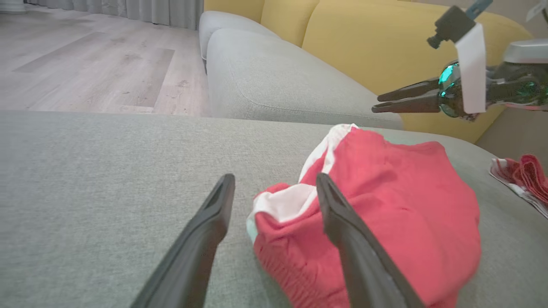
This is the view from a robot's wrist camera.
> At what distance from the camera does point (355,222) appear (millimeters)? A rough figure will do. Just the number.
76
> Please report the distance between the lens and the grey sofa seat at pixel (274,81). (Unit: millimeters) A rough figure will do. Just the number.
561
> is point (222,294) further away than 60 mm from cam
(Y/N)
Y
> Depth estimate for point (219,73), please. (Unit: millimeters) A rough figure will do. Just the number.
740
